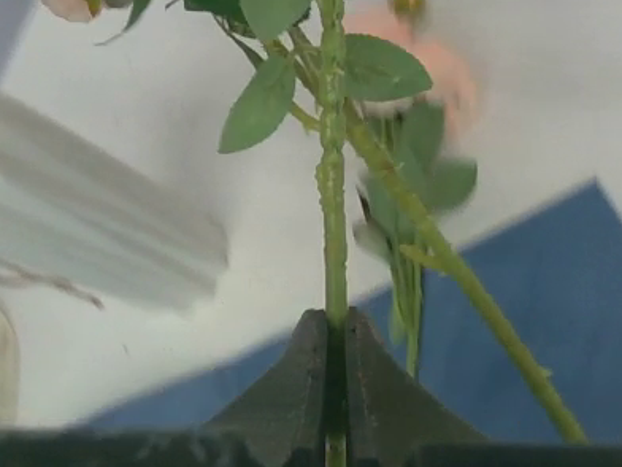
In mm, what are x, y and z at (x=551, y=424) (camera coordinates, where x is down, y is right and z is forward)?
(104, 131, 326)

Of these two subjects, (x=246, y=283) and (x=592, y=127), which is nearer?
(x=592, y=127)

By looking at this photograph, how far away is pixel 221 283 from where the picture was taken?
0.455 meters

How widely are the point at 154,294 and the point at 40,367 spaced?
147 mm

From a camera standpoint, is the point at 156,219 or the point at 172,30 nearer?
the point at 156,219

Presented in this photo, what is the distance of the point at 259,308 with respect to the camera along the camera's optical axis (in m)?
0.433

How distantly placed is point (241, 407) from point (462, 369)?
29.3cm

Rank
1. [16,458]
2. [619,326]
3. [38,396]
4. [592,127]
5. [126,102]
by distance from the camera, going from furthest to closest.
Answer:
[126,102], [38,396], [592,127], [619,326], [16,458]

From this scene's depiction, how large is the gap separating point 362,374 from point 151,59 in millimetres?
531

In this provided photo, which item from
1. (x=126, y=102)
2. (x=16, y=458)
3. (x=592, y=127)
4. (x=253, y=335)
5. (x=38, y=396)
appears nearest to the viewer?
(x=16, y=458)

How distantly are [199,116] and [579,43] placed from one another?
0.298 metres

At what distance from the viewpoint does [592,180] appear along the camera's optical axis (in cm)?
36.3

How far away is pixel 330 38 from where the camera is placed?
128 mm

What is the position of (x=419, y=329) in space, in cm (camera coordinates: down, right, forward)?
(5.9, 6.7, 37.6)

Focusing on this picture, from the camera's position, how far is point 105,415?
0.456m

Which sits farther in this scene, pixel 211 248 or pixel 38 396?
pixel 38 396

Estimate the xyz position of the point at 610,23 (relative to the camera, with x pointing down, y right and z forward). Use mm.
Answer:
(-137, 194, 394)

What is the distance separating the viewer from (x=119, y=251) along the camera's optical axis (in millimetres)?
377

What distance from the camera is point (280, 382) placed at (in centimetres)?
9.8

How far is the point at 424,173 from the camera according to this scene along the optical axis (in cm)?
38.0

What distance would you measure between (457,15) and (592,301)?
0.753 feet

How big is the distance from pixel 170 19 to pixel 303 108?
195 mm

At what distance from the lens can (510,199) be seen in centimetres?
38.1
